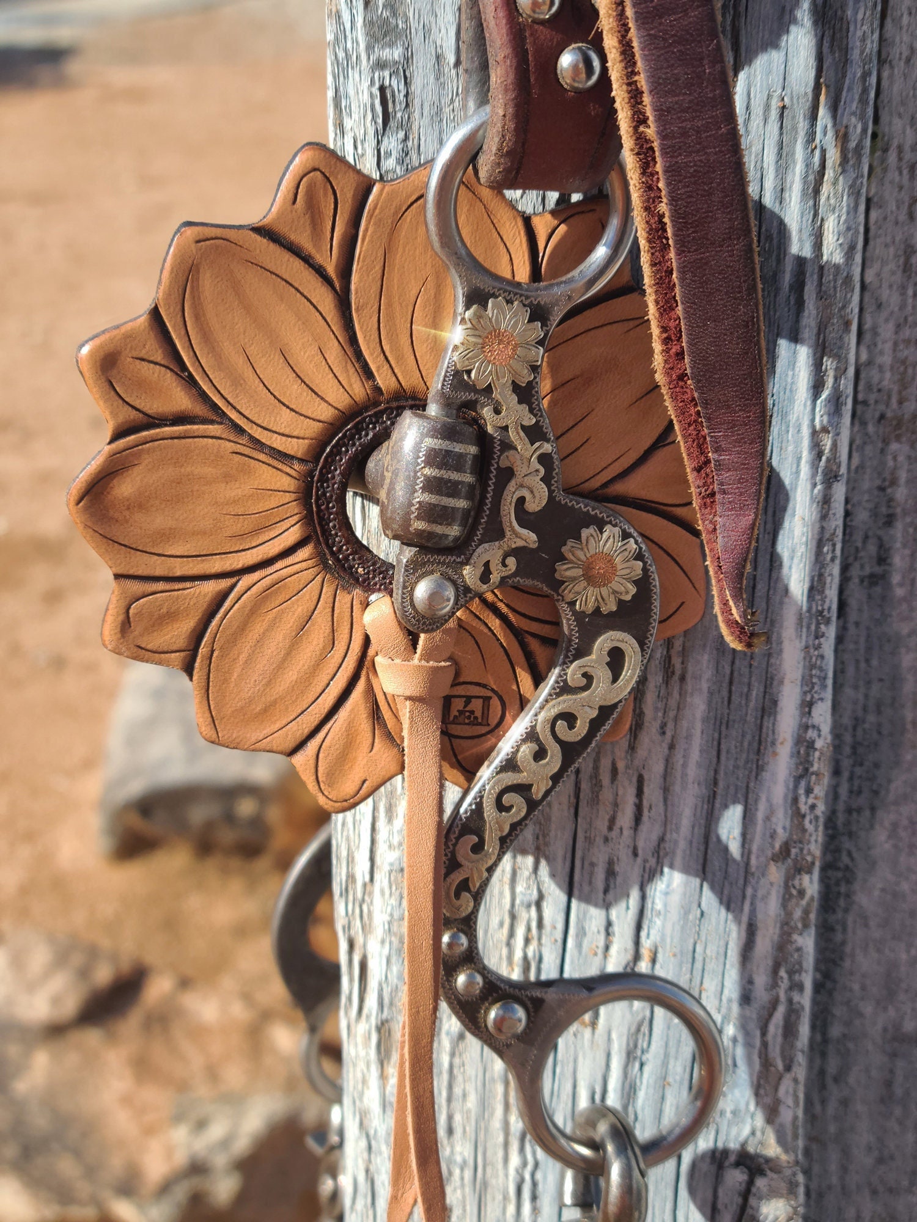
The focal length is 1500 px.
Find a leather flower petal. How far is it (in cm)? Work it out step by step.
Location: (189, 502)
Edge pixels: (69, 502), (304, 502)
Size in the image = 304 - 69 = 235 px
Actual size: about 4.8 cm
Depth = focal length * actual size / size in the image = 1500 * 4.8 / 235 = 30.6 cm
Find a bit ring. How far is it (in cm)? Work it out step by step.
Location: (574, 1008)
Edge pixels: (516, 1086), (721, 1042)
Size in the image = sqrt((721 - 516)^2 + (1086 - 1042)^2) = 210 px
Actual size: about 4.6 cm
Depth = focal length * actual size / size in the image = 1500 * 4.6 / 210 = 32.9 cm
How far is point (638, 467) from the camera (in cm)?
31.8
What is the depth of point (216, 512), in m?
0.311
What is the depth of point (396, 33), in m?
0.320
